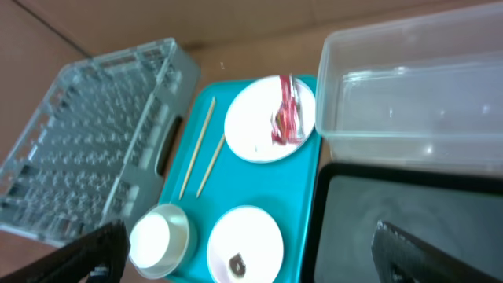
Is the separation between the small brown food scrap at (238, 267) and the tool tip below 61 cm? (yes/no)
yes

